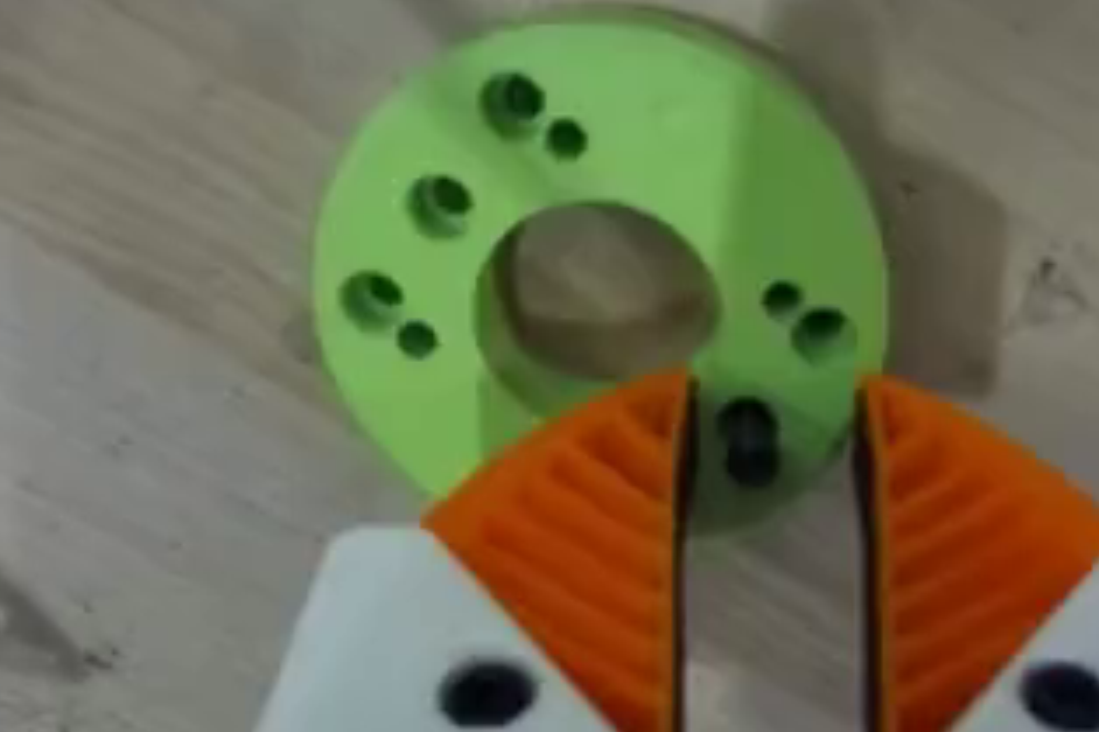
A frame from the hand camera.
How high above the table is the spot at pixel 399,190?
0.030 metres
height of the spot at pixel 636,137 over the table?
0.030 metres
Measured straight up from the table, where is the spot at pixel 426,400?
0.030 metres
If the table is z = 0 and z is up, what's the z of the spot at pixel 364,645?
0.122 metres
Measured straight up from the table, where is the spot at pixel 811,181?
0.028 metres
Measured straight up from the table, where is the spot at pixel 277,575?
0.000 metres
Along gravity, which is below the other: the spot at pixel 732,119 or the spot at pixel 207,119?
the spot at pixel 207,119
